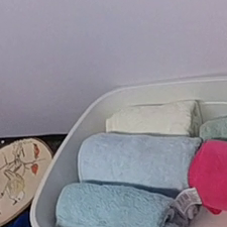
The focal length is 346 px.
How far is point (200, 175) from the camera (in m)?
0.385
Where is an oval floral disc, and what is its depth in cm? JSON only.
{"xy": [6, 180], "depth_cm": 57.9}
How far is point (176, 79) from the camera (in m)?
0.513
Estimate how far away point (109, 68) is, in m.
0.532
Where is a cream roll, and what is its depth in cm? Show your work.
Pixel: (154, 119)
Edges: (109, 117), (201, 117)
Size in pixels = 201 - 109 = 92 px
True size ≈ 14.2 cm
Depth = focal length × true size / size in pixels = 346 × 14.2 / 92 = 53.4 cm
